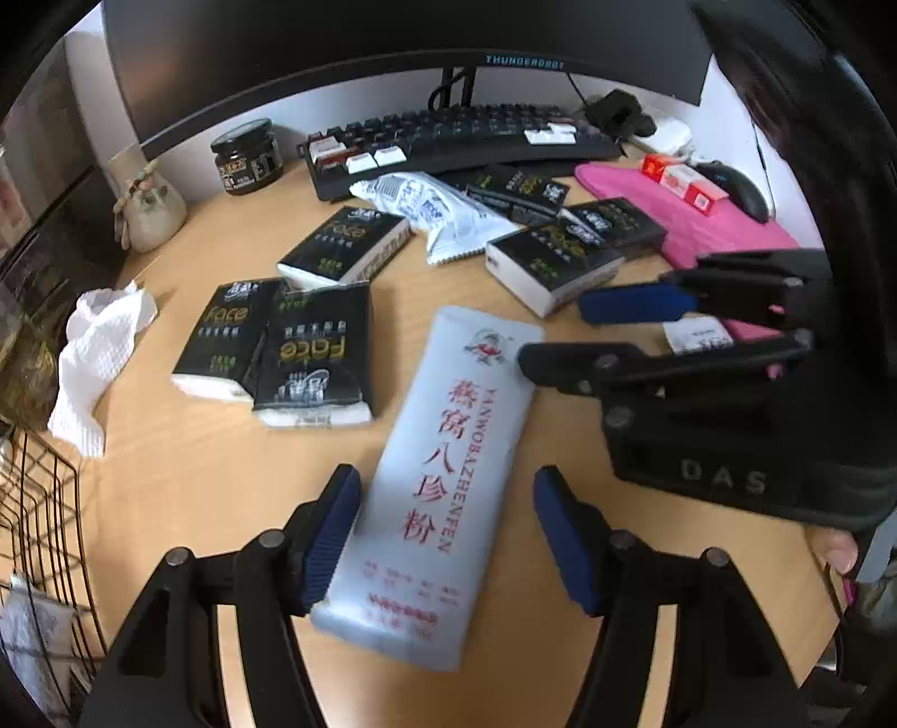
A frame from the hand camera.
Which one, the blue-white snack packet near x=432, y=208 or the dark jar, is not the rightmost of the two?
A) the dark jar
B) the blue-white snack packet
A
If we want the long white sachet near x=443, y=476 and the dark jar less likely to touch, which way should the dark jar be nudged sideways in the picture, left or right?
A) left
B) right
A
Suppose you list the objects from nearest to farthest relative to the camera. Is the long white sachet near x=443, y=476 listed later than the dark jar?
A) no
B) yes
A
